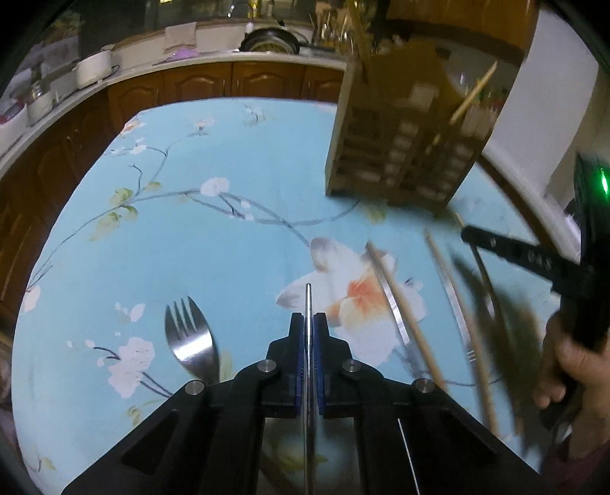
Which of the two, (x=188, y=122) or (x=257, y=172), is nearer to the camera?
(x=257, y=172)

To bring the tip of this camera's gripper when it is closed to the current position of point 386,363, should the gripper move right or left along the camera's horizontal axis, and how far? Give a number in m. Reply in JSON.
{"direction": "right", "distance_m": 0.053}

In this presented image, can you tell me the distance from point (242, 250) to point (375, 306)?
107 millimetres

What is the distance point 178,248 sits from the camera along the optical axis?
164 millimetres

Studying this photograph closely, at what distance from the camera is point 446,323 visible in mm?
165

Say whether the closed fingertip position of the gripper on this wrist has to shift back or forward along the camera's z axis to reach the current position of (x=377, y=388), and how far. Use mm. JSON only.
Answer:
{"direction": "back", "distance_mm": 68}

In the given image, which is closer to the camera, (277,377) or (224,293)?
(277,377)

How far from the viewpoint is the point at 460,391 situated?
13.0cm

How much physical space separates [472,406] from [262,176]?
289 mm

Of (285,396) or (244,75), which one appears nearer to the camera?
(285,396)

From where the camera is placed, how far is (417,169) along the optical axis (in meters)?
0.199

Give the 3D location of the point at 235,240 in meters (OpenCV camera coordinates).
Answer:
(-0.056, -0.015, 0.177)

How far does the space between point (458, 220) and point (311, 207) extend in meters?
0.192

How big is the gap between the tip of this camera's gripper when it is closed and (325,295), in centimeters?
3.7

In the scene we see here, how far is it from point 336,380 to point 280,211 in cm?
16.2

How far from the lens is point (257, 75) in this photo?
851 mm

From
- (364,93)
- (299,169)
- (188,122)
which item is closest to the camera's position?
(364,93)

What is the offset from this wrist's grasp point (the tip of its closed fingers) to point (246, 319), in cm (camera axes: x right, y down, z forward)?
(-3.9, 0.3, 1.3)

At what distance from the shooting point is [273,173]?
0.779 ft

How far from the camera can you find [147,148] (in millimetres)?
245

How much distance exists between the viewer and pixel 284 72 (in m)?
0.863

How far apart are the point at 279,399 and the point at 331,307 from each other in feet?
0.333

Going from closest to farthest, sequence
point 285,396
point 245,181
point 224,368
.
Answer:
point 285,396 → point 224,368 → point 245,181

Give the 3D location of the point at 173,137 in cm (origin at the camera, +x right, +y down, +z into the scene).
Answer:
(-19.4, -17.8, 26.6)

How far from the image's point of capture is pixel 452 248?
0.220m

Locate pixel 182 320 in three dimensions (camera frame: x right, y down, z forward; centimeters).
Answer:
(-8.1, 3.9, 13.2)

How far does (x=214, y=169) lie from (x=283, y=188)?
83mm
